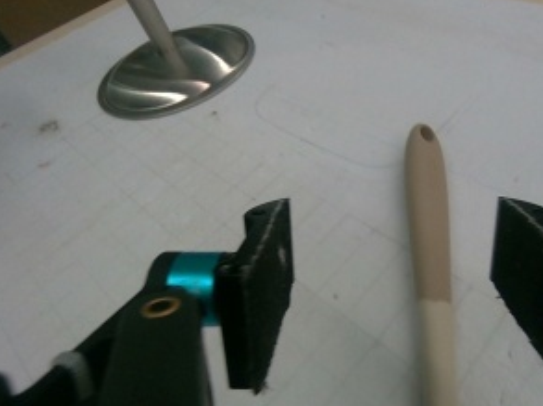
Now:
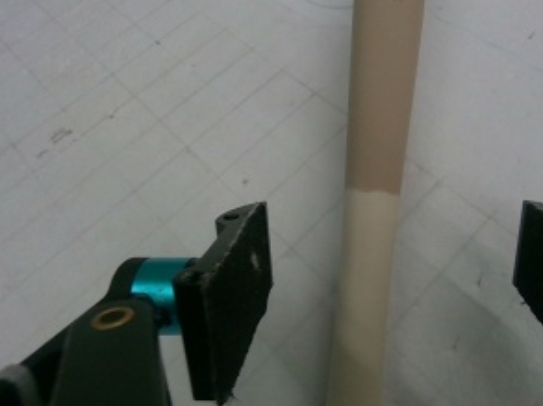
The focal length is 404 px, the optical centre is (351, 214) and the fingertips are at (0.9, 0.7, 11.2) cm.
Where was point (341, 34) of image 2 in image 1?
[385, 186]
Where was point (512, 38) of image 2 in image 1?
[503, 182]
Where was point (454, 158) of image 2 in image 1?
[478, 270]
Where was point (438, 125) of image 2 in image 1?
[463, 247]
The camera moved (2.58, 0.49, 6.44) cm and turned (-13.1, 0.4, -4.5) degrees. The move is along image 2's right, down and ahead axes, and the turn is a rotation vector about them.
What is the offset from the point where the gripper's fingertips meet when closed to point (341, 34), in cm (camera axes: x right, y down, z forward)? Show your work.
Same point in image 1: (385, 186)
Lens distortion: small
Without the rotation = (385, 186) rotated by (13.1, -0.4, 4.5) degrees = (389, 93)
Disparity in y = 93 - 34 = 59 px
Pixels from centre = 93 - 214 = -121 px
Depth = (focal length * move down - pixels from centre * move ahead) / disparity = (404 * 0.49 - (-121) * 6.44) / 59 = (197.96 - (-779.24)) / 59 = 977.2 / 59 = 16.6 cm
Right of the camera = (x - centre x) * depth / focal length = (341 - 351) * 16.6 / 404 = -0.4 cm
Down from the camera = (y - centre y) * depth / focal length = (34 - 214) * 16.6 / 404 = -7.4 cm
From the fingertips = (right, down, depth) - fingertips = (-0.4, -7.4, 16.6) - (0.9, 0.7, 11.2) = (-1.3, -8.1, 5.4) cm
Between the fingers? no
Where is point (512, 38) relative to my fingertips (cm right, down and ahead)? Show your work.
Same point in image 1: (503, 182)
Lens distortion: small
Without the rotation = (503, 182) rotated by (13.1, -0.4, 4.5) degrees = (512, 99)
Disparity in y = 99 - 38 = 61 px
Pixels from centre = 99 - 214 = -115 px
Depth = (focal length * move down - pixels from centre * move ahead) / disparity = (404 * 0.49 - (-115) * 6.44) / 61 = (197.96 - (-740.6)) / 61 = 938.56 / 61 = 15.4 cm
Right of the camera = (x - centre x) * depth / focal length = (512 - 351) * 15.4 / 404 = 6.1 cm
Down from the camera = (y - centre y) * depth / focal length = (38 - 214) * 15.4 / 404 = -6.7 cm
From the fingertips = (right, down, depth) - fingertips = (6.1, -6.7, 15.4) - (0.9, 0.7, 11.2) = (5.2, -7.4, 4.2) cm
Between the fingers? no
